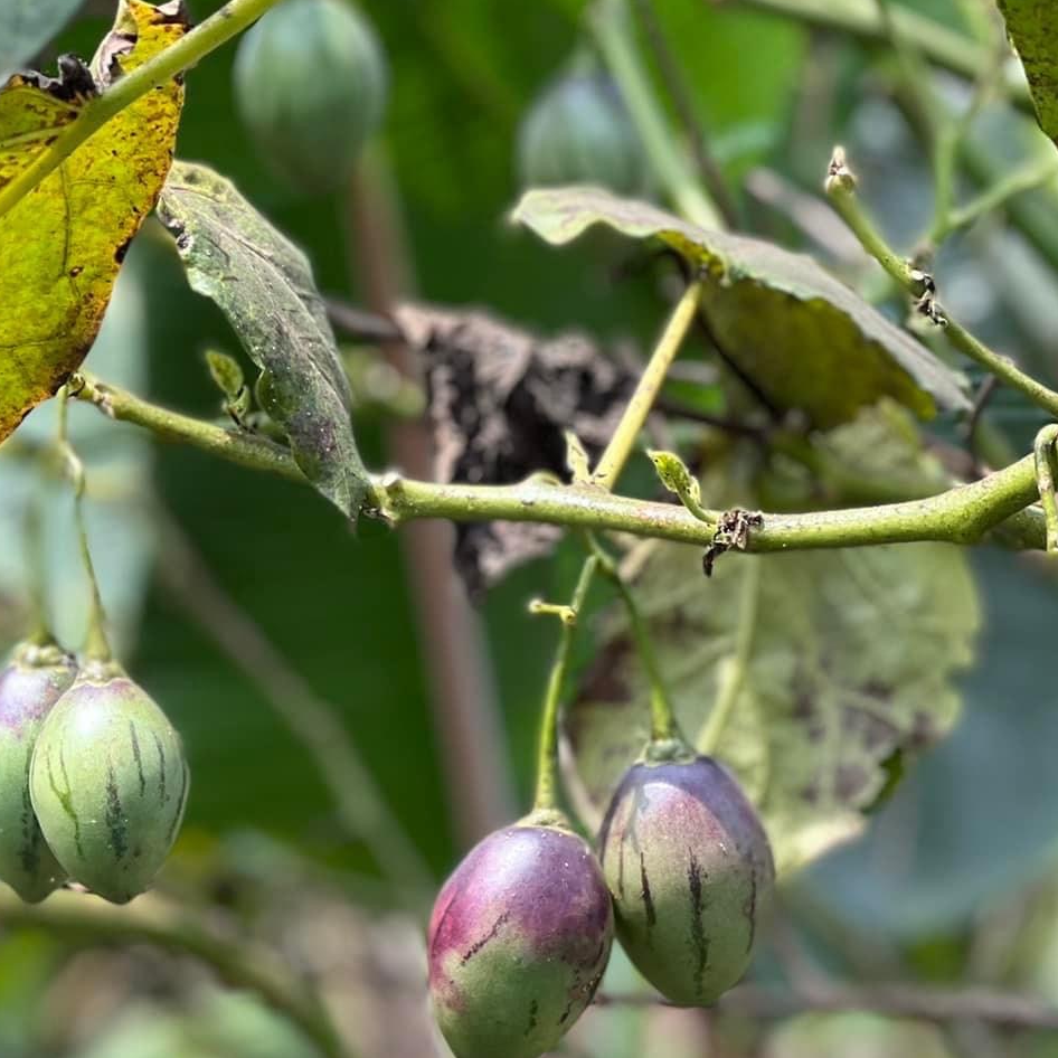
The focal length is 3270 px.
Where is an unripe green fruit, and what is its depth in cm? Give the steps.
Location: (9, 771)
Opposite edges: (5, 880), (18, 646)
Span in the image = √((18 - 5)² + (880 - 646)²) = 234 px
Real span ≈ 4.3 cm
Distance = focal length × real span / span in the image = 3270 × 4.3 / 234 = 60.1 cm
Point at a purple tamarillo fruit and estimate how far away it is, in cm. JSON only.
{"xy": [517, 945], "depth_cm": 57.3}
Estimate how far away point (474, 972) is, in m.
0.57
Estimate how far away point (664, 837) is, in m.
0.59
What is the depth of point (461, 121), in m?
1.14
